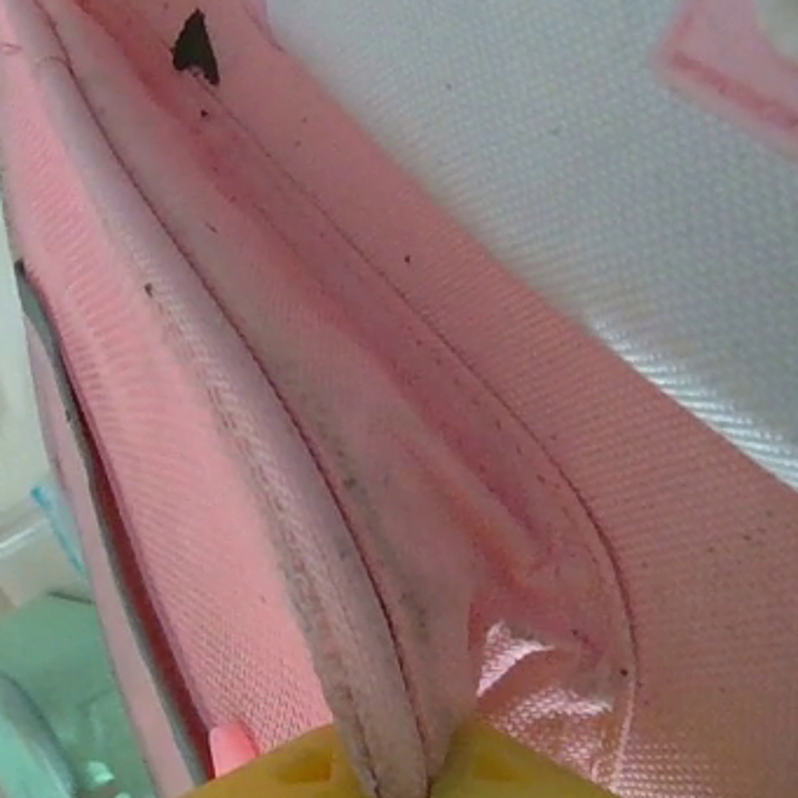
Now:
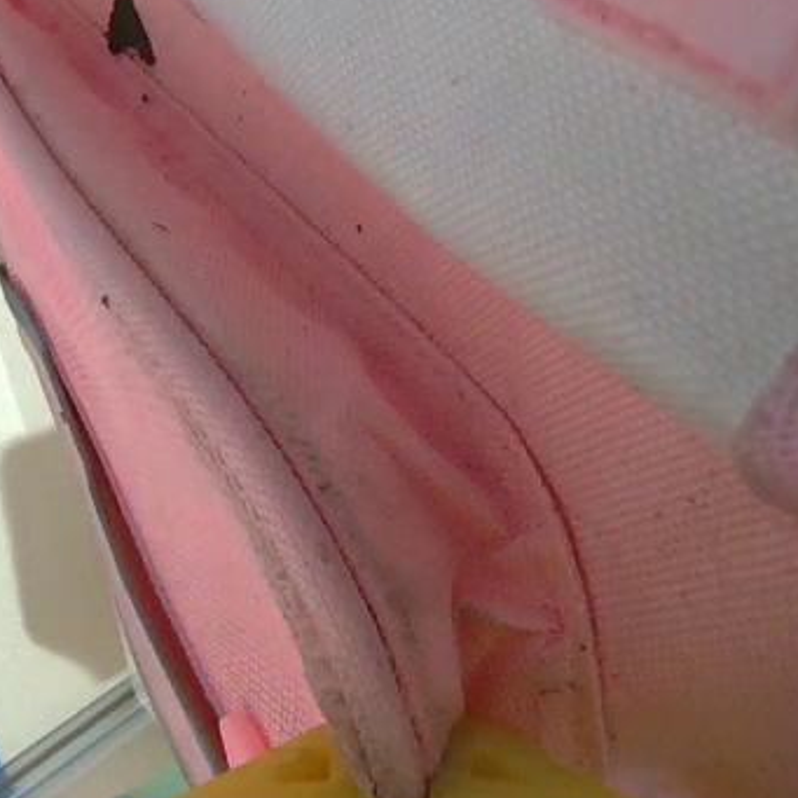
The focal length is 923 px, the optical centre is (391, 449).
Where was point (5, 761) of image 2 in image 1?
out of view
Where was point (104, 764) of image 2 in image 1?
out of view
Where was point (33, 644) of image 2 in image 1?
out of view
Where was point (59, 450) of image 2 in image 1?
out of view
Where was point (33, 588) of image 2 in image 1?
out of view
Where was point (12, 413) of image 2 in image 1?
out of view
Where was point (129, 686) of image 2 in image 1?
out of view
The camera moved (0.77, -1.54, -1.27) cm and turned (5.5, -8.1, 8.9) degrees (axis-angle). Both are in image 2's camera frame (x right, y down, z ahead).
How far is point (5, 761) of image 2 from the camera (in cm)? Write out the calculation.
Match in image 1: out of view, so can't triangulate
Estimated depth ~ 85.7 cm
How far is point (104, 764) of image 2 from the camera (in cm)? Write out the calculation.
Match in image 1: out of view, so can't triangulate
Estimated depth ~ 89.5 cm
